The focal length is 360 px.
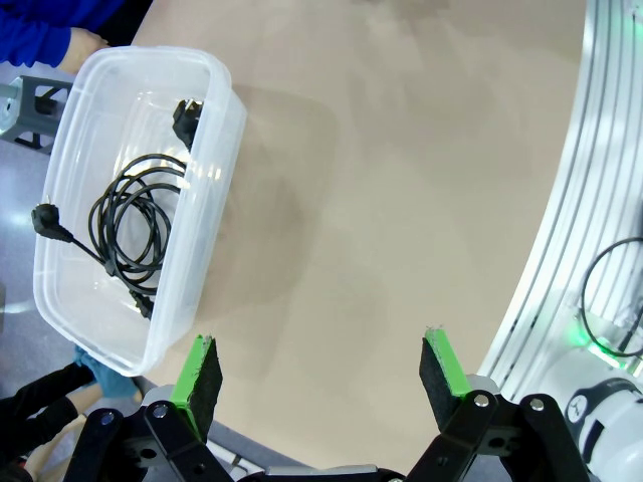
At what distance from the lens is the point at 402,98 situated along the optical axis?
0.368 metres

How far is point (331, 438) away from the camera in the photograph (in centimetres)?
40.6

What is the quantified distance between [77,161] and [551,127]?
55.8 centimetres

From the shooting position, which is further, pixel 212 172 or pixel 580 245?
pixel 580 245

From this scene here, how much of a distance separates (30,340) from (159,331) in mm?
2242

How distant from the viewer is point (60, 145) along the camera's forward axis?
343mm

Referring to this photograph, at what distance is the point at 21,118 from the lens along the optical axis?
3.768 ft

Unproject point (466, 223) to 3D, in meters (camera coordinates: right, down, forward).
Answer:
(0.155, -0.026, 0.362)

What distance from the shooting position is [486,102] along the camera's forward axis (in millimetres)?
348

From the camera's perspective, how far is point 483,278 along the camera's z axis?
36.1 centimetres

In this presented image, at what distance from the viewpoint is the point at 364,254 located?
38.6 centimetres

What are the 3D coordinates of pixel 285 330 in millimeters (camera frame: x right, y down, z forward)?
(-38, 95, 410)

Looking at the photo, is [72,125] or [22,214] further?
[22,214]

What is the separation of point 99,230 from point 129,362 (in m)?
0.182

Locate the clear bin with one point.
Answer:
(216, 142)

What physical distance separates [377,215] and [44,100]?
202.1 centimetres

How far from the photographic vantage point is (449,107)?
0.358m

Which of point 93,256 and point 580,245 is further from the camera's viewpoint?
point 580,245
